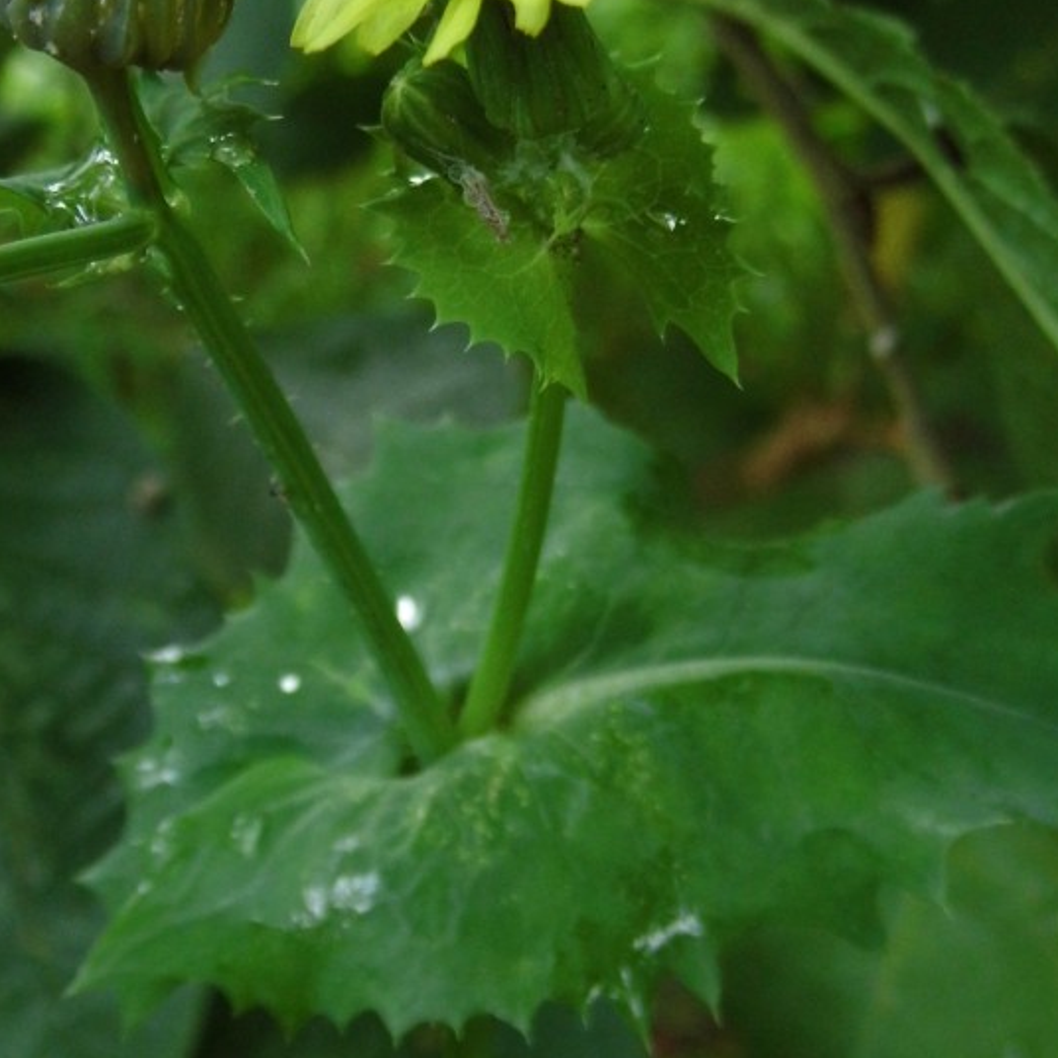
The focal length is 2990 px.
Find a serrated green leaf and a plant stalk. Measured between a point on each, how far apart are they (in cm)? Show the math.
Serrated green leaf: at (693, 760), depth ≈ 14.2 cm
Plant stalk: at (273, 421), depth ≈ 13.4 cm
Gap across the image ≈ 2.5 cm
Depth gap = 14.2 - 13.4 = 0.8 cm
Distance = √(gap across the image² + depth gap²) = √(2.5² + 0.8²) = 2.6 cm
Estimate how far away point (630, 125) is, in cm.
13.0
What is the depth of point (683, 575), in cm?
15.3
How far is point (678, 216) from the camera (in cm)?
13.2
